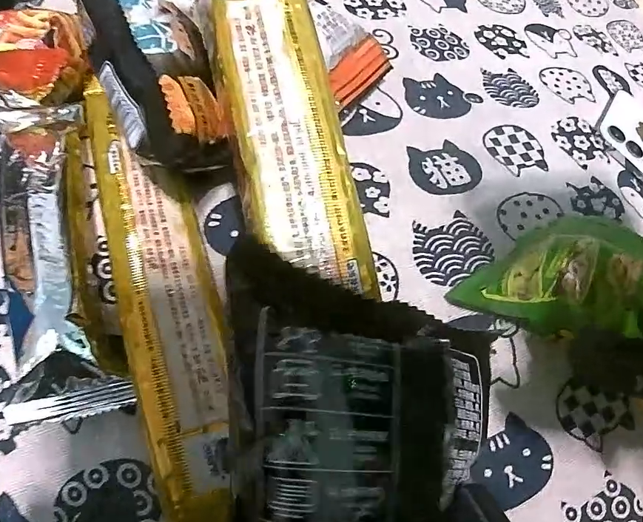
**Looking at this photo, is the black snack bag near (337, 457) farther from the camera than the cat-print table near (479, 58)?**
No.

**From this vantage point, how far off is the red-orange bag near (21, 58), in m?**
0.145 m.

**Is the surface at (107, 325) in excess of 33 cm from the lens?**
No.

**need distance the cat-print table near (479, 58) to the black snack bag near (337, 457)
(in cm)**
26.6 cm.

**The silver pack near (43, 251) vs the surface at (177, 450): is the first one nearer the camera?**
No.

